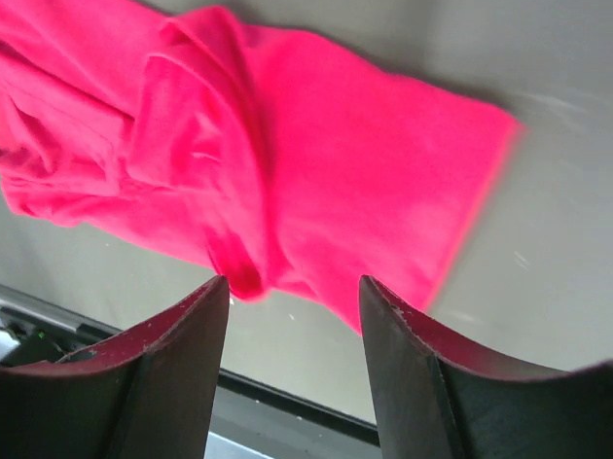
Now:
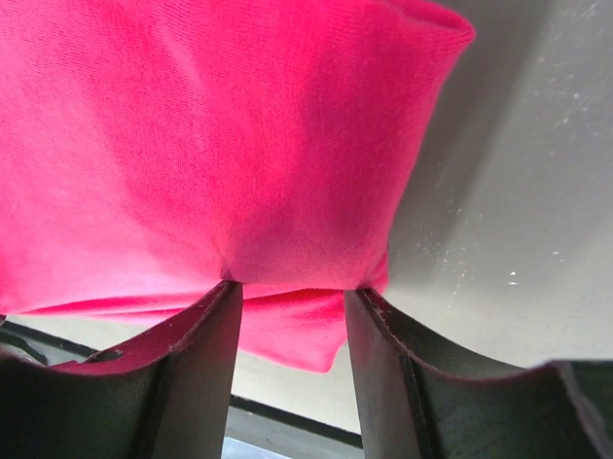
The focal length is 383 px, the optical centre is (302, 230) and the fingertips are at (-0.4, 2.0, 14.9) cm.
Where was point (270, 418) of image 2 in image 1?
[318, 423]
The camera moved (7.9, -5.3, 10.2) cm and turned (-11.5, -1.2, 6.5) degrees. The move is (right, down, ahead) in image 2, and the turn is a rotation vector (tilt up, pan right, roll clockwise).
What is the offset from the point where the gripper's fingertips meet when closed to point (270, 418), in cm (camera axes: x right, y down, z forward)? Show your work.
Match in image 1: (318, 423)
Lens distortion: small
With the camera's turn undone = (318, 423) rotated by (11.5, 1.2, -6.5) degrees = (341, 332)
Shift in y = 332 - 418 = -86 px
Pixels from centre = 332 - 230 = 102 px
Depth = (focal length × move down - pixels from centre × move ahead) / shift = (383 × (-5.3) - 102 × 10.2) / (-86) = (-2029.9 - 1040.4) / (-86) = -3070.3 / (-86) = 35.7 cm
Right of the camera ≈ -3.0 cm
Down from the camera ≈ 17.7 cm
Offset = (right, down, depth) - fingertips = (-3.0, 17.7, 35.7) - (-0.4, 2.0, 14.9) = (-2.6, 15.7, 20.8) cm
Between the fingers? no
